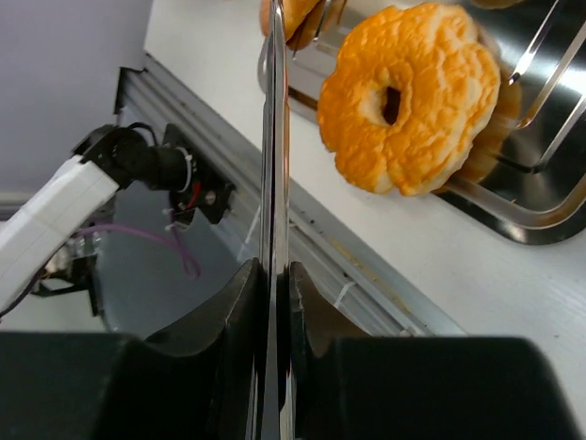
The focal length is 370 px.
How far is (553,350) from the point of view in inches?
9.36

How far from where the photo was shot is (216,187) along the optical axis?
1.650ft

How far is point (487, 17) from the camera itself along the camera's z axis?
0.257 m

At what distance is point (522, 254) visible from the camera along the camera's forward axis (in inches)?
9.79

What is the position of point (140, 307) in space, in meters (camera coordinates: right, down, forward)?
(-0.304, 0.175, 0.730)

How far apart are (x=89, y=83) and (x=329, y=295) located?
24.56 inches

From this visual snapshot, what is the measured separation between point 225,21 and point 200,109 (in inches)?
4.92

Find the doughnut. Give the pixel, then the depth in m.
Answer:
[409,97], 0.258 m

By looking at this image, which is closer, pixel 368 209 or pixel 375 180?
pixel 375 180

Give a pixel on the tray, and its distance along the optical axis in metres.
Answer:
[545,215], 0.235 metres

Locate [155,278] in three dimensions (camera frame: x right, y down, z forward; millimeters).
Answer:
(-251, 107, 671)

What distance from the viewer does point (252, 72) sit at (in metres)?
0.444

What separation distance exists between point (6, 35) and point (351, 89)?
612mm

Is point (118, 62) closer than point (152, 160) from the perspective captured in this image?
No

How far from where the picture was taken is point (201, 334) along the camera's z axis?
0.073m

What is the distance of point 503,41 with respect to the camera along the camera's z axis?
250 millimetres

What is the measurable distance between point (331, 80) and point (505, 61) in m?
0.125

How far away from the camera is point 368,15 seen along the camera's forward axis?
32.5cm
